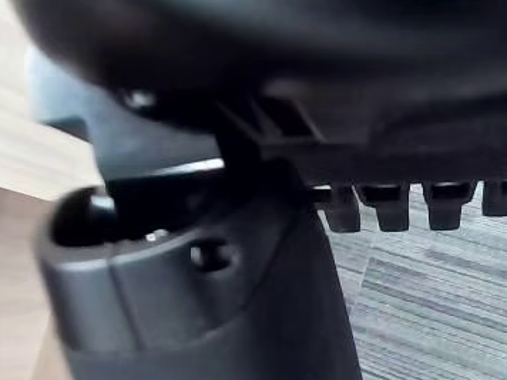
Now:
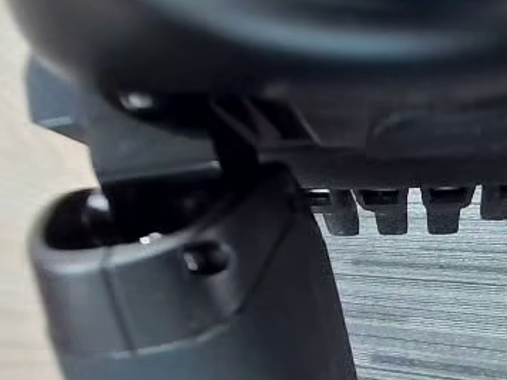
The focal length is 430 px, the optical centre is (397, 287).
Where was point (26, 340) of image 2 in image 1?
hidden
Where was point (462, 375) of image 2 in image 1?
out of view
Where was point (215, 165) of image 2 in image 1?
on the gripper
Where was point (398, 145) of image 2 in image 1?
on the gripper
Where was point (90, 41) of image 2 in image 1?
on the gripper
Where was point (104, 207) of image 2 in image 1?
on the gripper
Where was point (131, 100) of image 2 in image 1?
on the gripper
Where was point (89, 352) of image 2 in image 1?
on the gripper
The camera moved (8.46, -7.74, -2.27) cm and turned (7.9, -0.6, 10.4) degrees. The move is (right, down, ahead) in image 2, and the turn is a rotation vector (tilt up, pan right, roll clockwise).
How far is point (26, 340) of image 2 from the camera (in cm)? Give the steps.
Same point in image 1: hidden, so can't triangulate
Depth ≈ 36.0 cm
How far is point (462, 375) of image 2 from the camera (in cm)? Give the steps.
Same point in image 1: out of view, so can't triangulate
Depth ≈ 60.2 cm
